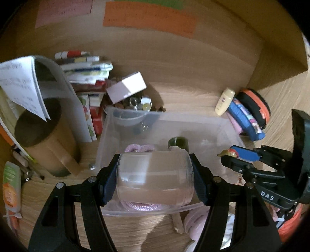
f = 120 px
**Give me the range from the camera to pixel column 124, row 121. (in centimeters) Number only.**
21.8

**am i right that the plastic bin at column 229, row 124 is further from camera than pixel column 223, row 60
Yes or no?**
No

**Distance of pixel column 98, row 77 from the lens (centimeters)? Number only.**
14.7

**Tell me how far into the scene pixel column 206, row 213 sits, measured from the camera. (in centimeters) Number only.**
11.2

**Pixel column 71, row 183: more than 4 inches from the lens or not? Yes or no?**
Yes

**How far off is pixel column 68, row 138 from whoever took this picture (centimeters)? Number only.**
14.3

